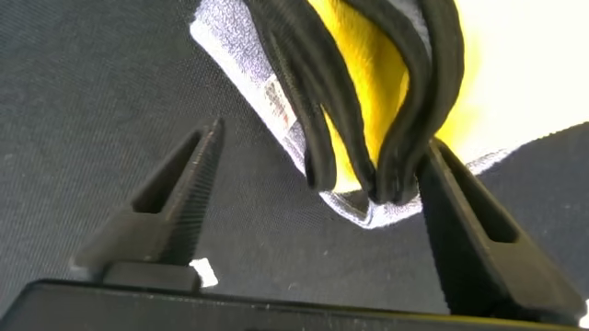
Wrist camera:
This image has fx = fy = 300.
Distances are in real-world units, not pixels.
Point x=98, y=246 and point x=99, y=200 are 0.105 m apart.
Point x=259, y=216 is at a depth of 0.179 m.
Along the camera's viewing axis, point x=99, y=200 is 0.156 m out.
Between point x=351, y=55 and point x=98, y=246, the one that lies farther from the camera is point x=351, y=55.
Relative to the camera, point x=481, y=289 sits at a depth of 0.072 m.
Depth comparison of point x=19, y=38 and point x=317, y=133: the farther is point x=19, y=38.
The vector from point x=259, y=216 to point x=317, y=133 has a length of 0.090 m.
